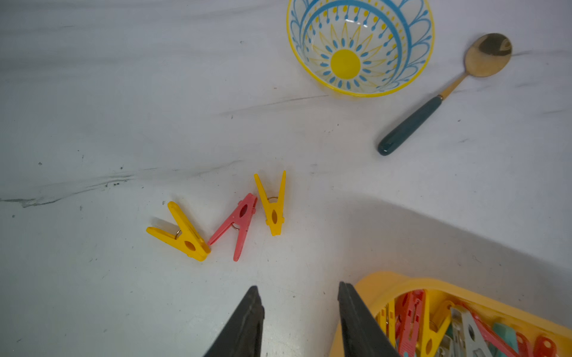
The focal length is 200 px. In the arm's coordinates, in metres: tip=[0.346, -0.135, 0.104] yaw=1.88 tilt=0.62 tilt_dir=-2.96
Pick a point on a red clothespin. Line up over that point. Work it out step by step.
Red clothespin: pixel (241, 217)
Spot straight below the gripper: (284, 252)
Error right in the image ≈ -0.039 m
Error up in the image ≈ 0.030 m
Image right, in the arm's axes = (cos(yaw), sin(yaw)) = (cos(1.88), sin(1.88)) = (-0.304, 0.953)
Image up, in the arm's axes = (-sin(yaw), cos(yaw)) = (-0.953, -0.304)
Move = error right · image right + error up · image up = -0.039 · (-0.304, 0.953) + 0.030 · (-0.953, -0.304) = (-0.017, -0.046) m
Goal = tip + move = (0.346, -0.135) + (-0.017, -0.046) = (0.329, -0.181) m
Distance to move = √((-0.017)² + (-0.046)²) = 0.049 m
Lined up to begin with (within 0.02 m)? 0.049 ≥ 0.02, so no
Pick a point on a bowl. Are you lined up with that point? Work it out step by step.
Bowl: pixel (362, 43)
Spot straight below the gripper: (284, 252)
Error right in the image ≈ 0.078 m
Error up in the image ≈ 0.194 m
Image right, in the arm's axes = (cos(yaw), sin(yaw)) = (cos(1.88), sin(1.88)) = (-0.304, 0.953)
Image up, in the arm's axes = (-sin(yaw), cos(yaw)) = (-0.953, -0.304)
Move = error right · image right + error up · image up = 0.078 · (-0.304, 0.953) + 0.194 · (-0.953, -0.304) = (-0.209, 0.015) m
Goal = tip + move = (0.346, -0.135) + (-0.209, 0.015) = (0.137, -0.120) m
Distance to move = √((-0.209)² + 0.015²) = 0.210 m
Lined up (within 0.02 m)? 0.210 ≥ 0.02, so no
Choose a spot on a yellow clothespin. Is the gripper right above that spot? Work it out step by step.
Yellow clothespin: pixel (187, 242)
Spot straight below the gripper: (284, 252)
Error right in the image ≈ -0.085 m
Error up in the image ≈ 0.010 m
Image right, in the arm's axes = (cos(yaw), sin(yaw)) = (cos(1.88), sin(1.88)) = (-0.304, 0.953)
Image up, in the arm's axes = (-sin(yaw), cos(yaw)) = (-0.953, -0.304)
Move = error right · image right + error up · image up = -0.085 · (-0.304, 0.953) + 0.010 · (-0.953, -0.304) = (0.016, -0.084) m
Goal = tip + move = (0.346, -0.135) + (0.016, -0.084) = (0.362, -0.219) m
Distance to move = √(0.016² + (-0.084)²) = 0.086 m
Lined up (within 0.02 m)? 0.086 ≥ 0.02, so no
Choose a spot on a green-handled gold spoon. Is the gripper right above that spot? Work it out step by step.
Green-handled gold spoon: pixel (487, 56)
Spot straight below the gripper: (284, 252)
Error right in the image ≈ 0.212 m
Error up in the image ≈ 0.186 m
Image right, in the arm's axes = (cos(yaw), sin(yaw)) = (cos(1.88), sin(1.88)) = (-0.304, 0.953)
Image up, in the arm's axes = (-sin(yaw), cos(yaw)) = (-0.953, -0.304)
Move = error right · image right + error up · image up = 0.212 · (-0.304, 0.953) + 0.186 · (-0.953, -0.304) = (-0.242, 0.145) m
Goal = tip + move = (0.346, -0.135) + (-0.242, 0.145) = (0.104, 0.010) m
Distance to move = √((-0.242)² + 0.145²) = 0.282 m
Lined up (within 0.02 m)? 0.282 ≥ 0.02, so no
